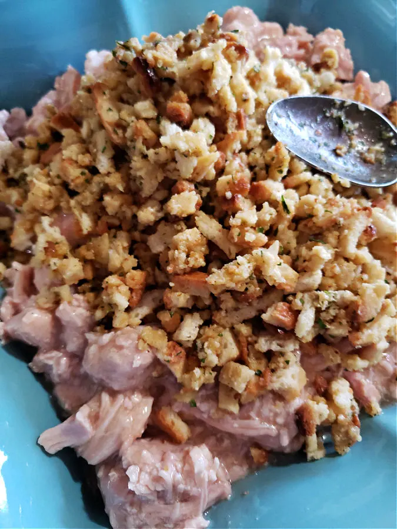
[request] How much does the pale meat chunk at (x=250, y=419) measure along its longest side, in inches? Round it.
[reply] Roughly 2 in at its longest.
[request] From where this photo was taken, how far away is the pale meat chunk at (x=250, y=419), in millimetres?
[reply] Close to 213 mm.
